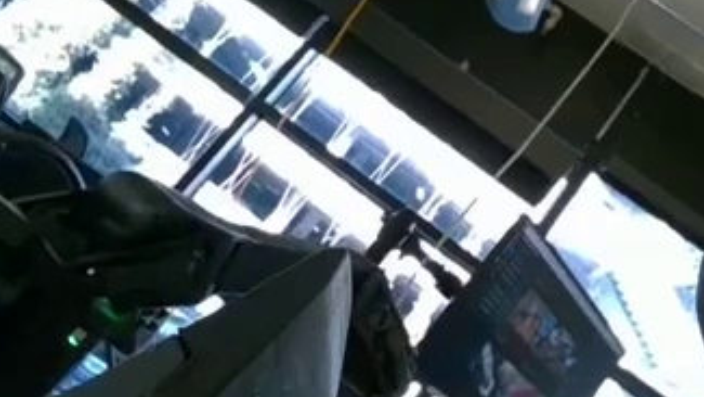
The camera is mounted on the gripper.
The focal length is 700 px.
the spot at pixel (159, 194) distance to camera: 41.7 centimetres
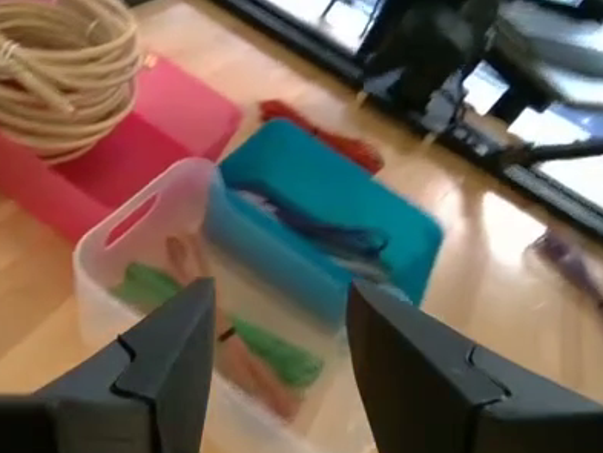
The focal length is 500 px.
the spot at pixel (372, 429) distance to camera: 9.4 centimetres
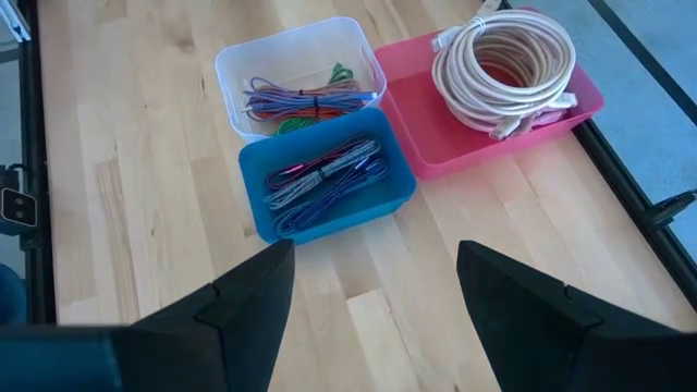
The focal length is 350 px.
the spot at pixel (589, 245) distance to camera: 44.3 centimetres
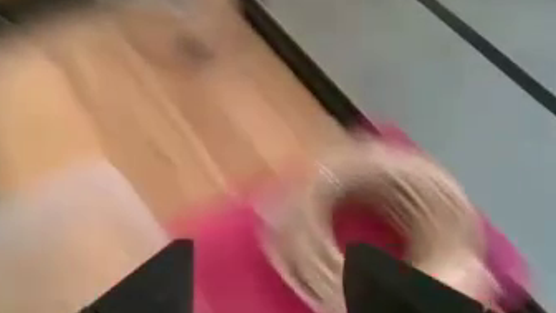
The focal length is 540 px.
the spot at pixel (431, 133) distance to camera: 174.3 centimetres
